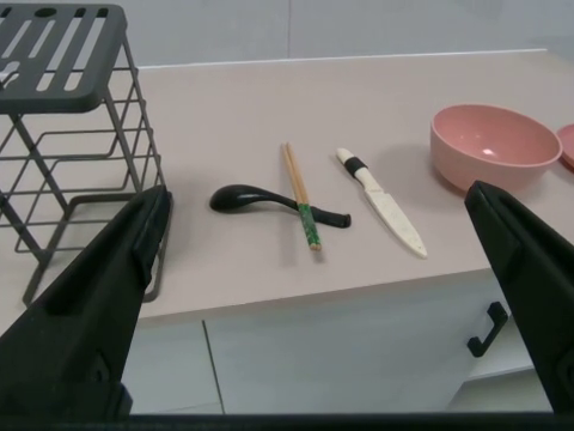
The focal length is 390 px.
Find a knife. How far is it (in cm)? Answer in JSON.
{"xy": [383, 202], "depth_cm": 46.5}
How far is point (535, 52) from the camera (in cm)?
94.2
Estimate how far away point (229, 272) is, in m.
0.390
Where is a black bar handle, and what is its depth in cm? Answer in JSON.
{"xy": [478, 346], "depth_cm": 53.5}
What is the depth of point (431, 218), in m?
0.461
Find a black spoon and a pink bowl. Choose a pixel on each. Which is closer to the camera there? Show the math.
Black spoon: at (234, 196), depth ≈ 45.0 cm
Pink bowl: at (494, 147), depth ≈ 53.3 cm
Depths: 45.0 < 53.3
Closer to the camera: black spoon
